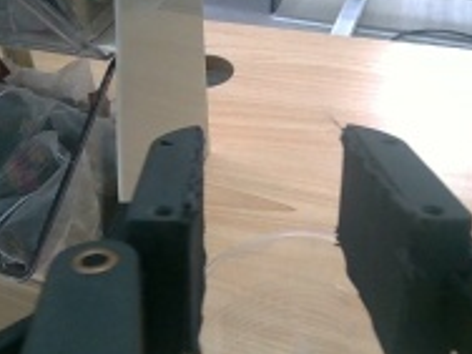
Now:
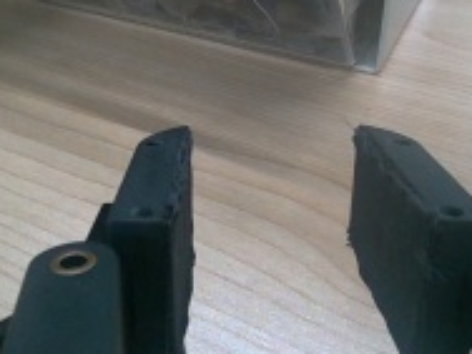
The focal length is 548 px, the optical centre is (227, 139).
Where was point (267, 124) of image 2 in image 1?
out of view
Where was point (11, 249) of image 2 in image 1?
out of view
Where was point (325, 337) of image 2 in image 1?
out of view
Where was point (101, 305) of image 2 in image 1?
on the gripper
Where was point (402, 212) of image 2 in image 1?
on the gripper
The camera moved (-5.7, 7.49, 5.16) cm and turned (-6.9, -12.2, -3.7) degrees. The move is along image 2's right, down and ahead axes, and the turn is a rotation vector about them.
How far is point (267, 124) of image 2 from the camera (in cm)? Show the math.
Same point in image 1: out of view, so can't triangulate
Depth ≈ 21.9 cm
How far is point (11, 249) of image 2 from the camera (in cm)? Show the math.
Same point in image 1: out of view, so can't triangulate
Depth ≈ 19.0 cm
